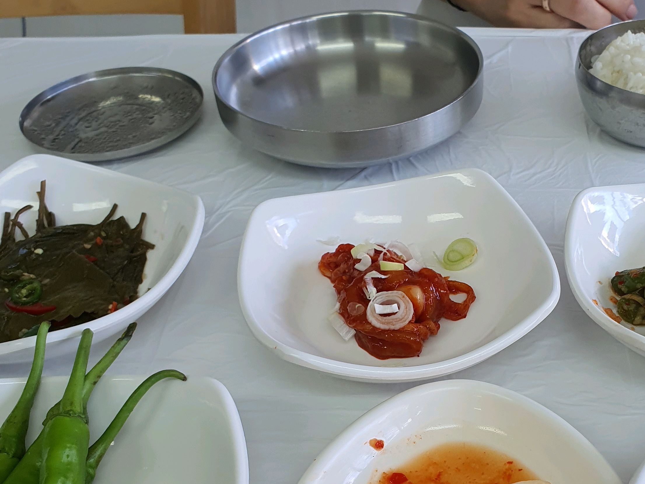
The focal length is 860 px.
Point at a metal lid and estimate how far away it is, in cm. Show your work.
Pixel: (111, 112)
Opposite edges: (21, 128), (202, 99)
Apparent size = sqrt((202 - 21)**2 + (128 - 99)**2) = 183 px
Physical size ~ 11.3 cm
Distance = focal length * physical size / apparent size = 860 * 11.3 / 183 = 53.1 cm
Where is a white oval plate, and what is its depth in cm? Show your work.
Pixel: (409, 220)
Opposite edges: (239, 278), (552, 262)
Apparent size = sqrt((552 - 239)**2 + (278 - 262)**2) = 313 px
Physical size ~ 15.5 cm
Distance = focal length * physical size / apparent size = 860 * 15.5 / 313 = 42.6 cm
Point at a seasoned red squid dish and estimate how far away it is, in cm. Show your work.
Pixel: (391, 299)
Opposite edges: (319, 271), (464, 317)
Apparent size = sqrt((464 - 319)**2 + (317 - 271)**2) = 152 px
Physical size ~ 7.1 cm
Distance = focal length * physical size / apparent size = 860 * 7.1 / 152 = 40.2 cm
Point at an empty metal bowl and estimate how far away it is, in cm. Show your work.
Pixel: (349, 88)
Opposite edges: (216, 97), (481, 77)
Apparent size = sqrt((481 - 216)**2 + (97 - 77)**2) = 266 px
Physical size ~ 16.5 cm
Distance = focal length * physical size / apparent size = 860 * 16.5 / 266 = 53.3 cm
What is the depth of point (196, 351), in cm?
39.5
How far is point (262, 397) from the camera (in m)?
0.376
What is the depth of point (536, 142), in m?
0.520
